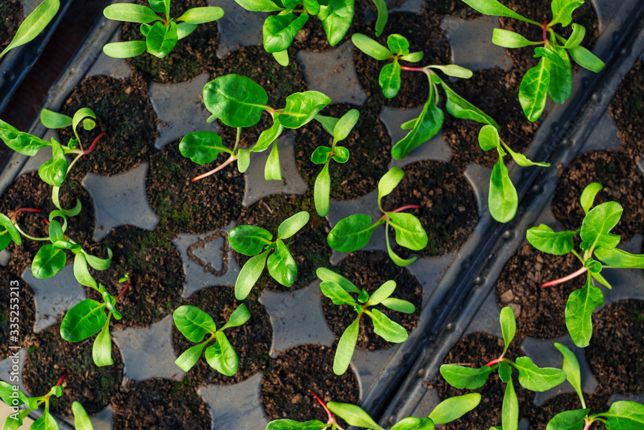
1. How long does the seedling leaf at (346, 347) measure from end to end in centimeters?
2.4 cm
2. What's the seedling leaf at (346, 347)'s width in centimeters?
0.6 cm
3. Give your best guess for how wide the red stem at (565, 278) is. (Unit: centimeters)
0.2 cm
